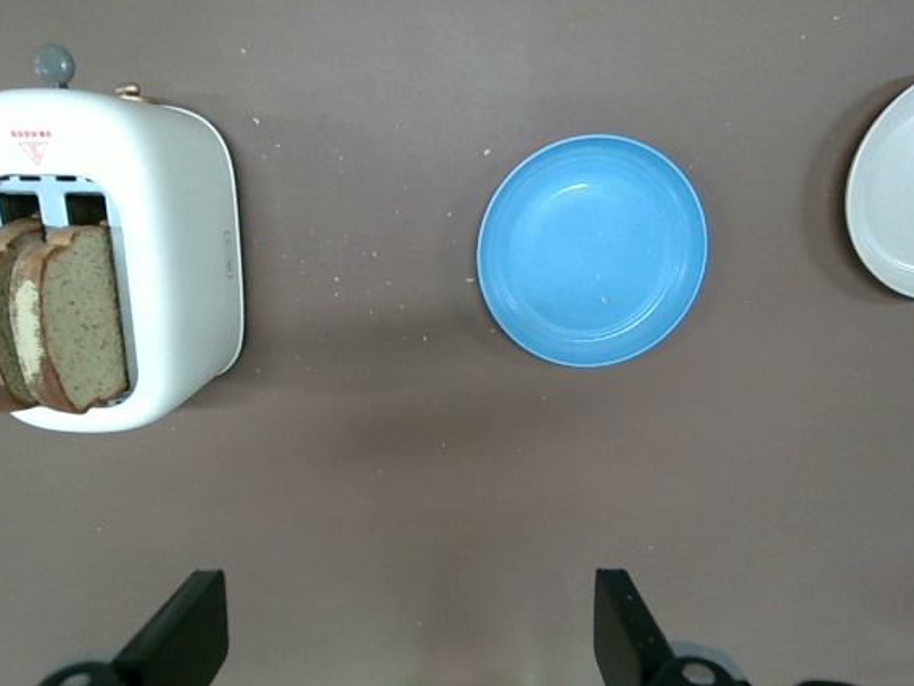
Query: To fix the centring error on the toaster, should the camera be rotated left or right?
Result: left
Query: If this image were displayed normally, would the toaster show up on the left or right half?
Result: left
